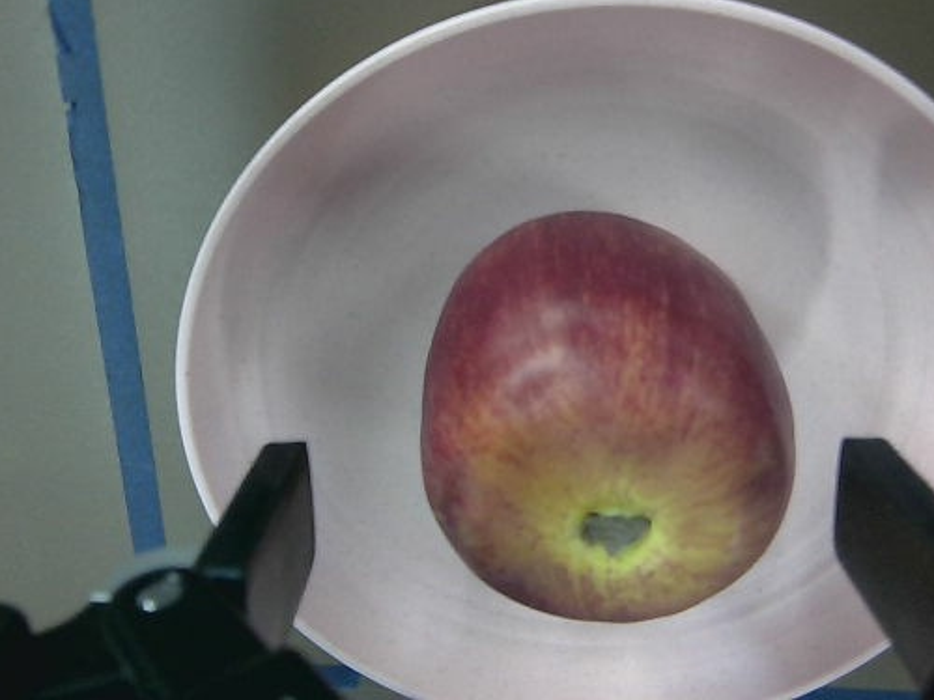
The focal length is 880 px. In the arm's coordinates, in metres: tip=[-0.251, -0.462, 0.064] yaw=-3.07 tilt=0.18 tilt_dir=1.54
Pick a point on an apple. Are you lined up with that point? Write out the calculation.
Apple: at (608, 411)
Going straight down, the gripper lands at: (571, 460)
Error right in the picture ≈ 0.005 m
Error up in the picture ≈ 0.017 m
Picture right, in the arm's axes = (cos(yaw), sin(yaw)) = (cos(-3.07), sin(-3.07)) = (-0.997, -0.072)
Picture up, in the arm's axes = (-sin(yaw), cos(yaw)) = (0.072, -0.997)
Move = error right × picture right + error up × picture up = 0.005 × (-0.997, -0.072) + 0.017 × (0.072, -0.997) = (-0.004, -0.017) m
New position = tip + move = (-0.251, -0.462) + (-0.004, -0.017) = (-0.255, -0.479) m
Length of the move = √((-0.004)² + (-0.017)²) = 0.017 m
Lined up (within 0.02 m)? 0.017 < 0.02, so yes
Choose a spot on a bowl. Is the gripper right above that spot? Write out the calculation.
Bowl: at (714, 120)
Going straight down, the gripper lands at: (571, 460)
Error right in the picture ≈ 0.032 m
Error up in the picture ≈ 0.050 m
Picture right, in the arm's axes = (cos(yaw), sin(yaw)) = (cos(-3.07), sin(-3.07)) = (-0.997, -0.072)
Picture up, in the arm's axes = (-sin(yaw), cos(yaw)) = (0.072, -0.997)
Move = error right × picture right + error up × picture up = 0.032 × (-0.997, -0.072) + 0.050 × (0.072, -0.997) = (-0.028, -0.052) m
New position = tip + move = (-0.251, -0.462) + (-0.028, -0.052) = (-0.279, -0.514) m
Length of the move = √((-0.028)² + (-0.052)²) = 0.059 m
Lined up (within 0.02 m)? 0.059 ≥ 0.02, so no
